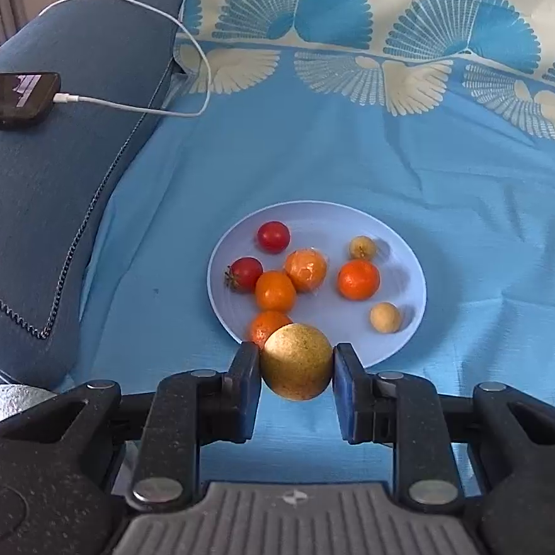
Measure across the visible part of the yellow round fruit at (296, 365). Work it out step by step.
Actual size ≈ 2.3 cm
Endpoints: (296, 324), (296, 399)
Size in pixels = 399 − 324 = 75 px
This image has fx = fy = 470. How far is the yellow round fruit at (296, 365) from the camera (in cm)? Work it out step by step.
Depth = focal length × actual size ÷ size in pixels = 470 × 2.3 ÷ 75 = 14.4 cm
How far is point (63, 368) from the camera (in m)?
0.342
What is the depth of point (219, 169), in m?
0.544
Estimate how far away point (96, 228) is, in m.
0.451
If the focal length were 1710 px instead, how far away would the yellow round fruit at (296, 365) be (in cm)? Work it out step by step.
Depth = focal length × actual size ÷ size in pixels = 1710 × 2.3 ÷ 75 = 52.4 cm
